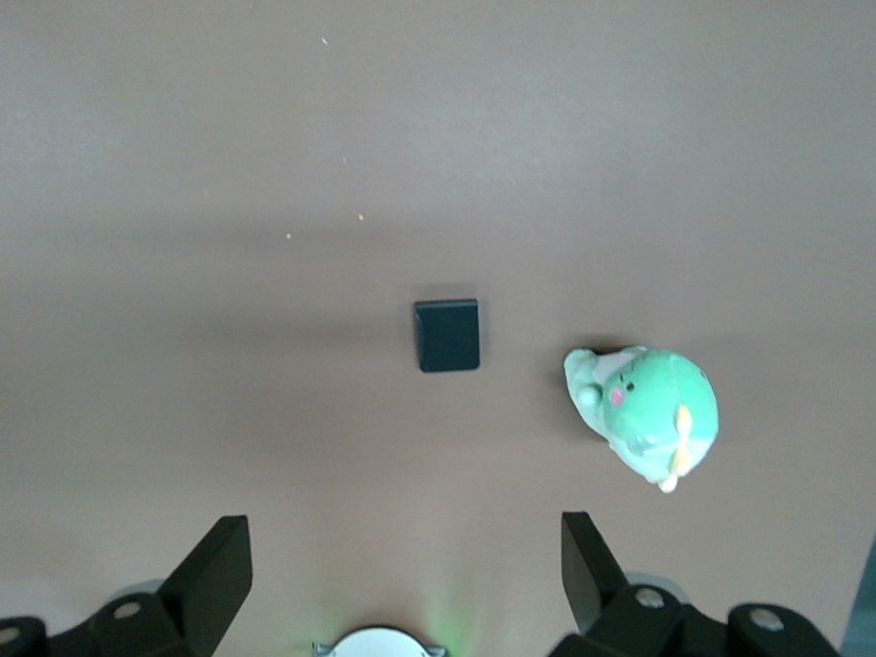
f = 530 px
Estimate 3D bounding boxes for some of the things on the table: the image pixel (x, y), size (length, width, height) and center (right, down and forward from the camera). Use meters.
green plush toy: [656, 409]; [0.112, 0.092, 0.183]; [0.201, 0.062, 0.548] m

